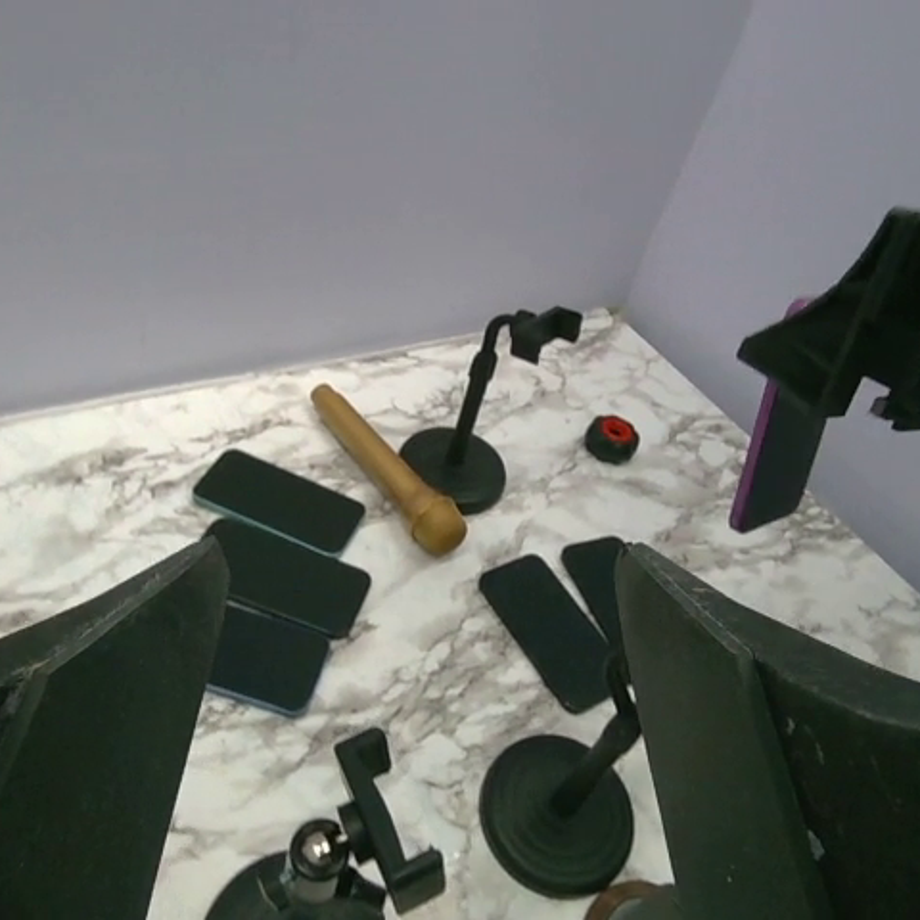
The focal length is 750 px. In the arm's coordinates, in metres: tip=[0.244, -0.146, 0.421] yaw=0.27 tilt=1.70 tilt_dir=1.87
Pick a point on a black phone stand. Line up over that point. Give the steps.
Black phone stand: at (307, 882)
Spot straight below the gripper: below the image
Error right in the image ≈ -0.004 m
Error up in the image ≈ 0.019 m
Image right, in the arm's axes = (cos(yaw), sin(yaw)) = (cos(0.27), sin(0.27)) = (0.964, 0.267)
Image up, in the arm's axes = (-sin(yaw), cos(yaw)) = (-0.267, 0.964)
Move = error right * image right + error up * image up = -0.004 * (0.964, 0.267) + 0.019 * (-0.267, 0.964) = (-0.009, 0.017) m
Target = tip + move = (0.244, -0.146) + (-0.009, 0.017) = (0.235, -0.129) m
Length of the move = sqrt((-0.009)^2 + 0.017^2) = 0.019 m
Already lined up (within 0.02 m)? 0.019 < 0.02, so yes
